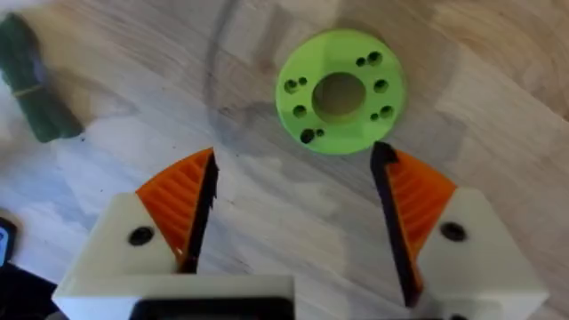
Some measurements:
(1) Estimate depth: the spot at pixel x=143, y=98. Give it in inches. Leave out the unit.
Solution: 10.4
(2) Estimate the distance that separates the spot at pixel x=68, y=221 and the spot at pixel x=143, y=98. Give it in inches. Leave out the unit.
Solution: 6.8
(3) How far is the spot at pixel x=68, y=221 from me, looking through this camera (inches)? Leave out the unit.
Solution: 13.1
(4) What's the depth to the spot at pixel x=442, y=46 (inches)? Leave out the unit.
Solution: 8.9
